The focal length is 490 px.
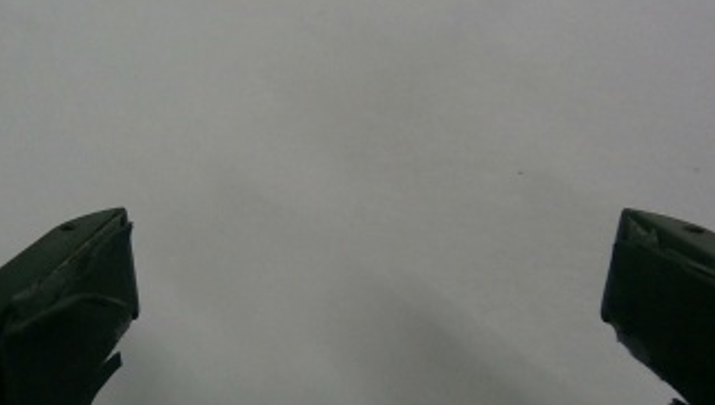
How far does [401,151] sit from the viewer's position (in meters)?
0.166

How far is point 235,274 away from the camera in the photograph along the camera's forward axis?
0.487ft

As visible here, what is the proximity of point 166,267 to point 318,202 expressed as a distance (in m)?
0.052

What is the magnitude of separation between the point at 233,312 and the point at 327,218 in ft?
0.135

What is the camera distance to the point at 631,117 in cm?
17.3

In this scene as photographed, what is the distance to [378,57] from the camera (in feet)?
0.598

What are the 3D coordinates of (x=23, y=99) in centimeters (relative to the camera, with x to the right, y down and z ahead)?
(-12.6, -3.9, 17.4)

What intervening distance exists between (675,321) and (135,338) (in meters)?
0.132

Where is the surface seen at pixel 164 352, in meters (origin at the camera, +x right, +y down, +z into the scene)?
(-0.057, 0.044, 0.138)

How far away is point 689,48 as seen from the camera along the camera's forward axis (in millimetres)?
185

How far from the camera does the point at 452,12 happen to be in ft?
0.628

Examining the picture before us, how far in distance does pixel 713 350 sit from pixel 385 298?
86 mm

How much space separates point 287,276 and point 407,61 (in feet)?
0.299

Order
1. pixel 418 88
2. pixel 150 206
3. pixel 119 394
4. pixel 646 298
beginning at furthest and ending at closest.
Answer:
pixel 418 88
pixel 150 206
pixel 119 394
pixel 646 298

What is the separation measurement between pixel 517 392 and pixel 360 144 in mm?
89

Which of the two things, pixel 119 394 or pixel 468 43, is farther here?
pixel 468 43

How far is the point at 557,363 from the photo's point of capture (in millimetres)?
140

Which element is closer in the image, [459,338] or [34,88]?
[459,338]

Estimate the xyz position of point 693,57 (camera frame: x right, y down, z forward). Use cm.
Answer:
(12.1, -5.2, 18.4)

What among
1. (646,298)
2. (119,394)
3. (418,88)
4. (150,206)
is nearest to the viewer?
(646,298)

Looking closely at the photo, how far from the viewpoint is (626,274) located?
0.085 m

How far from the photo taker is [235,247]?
15.2 cm
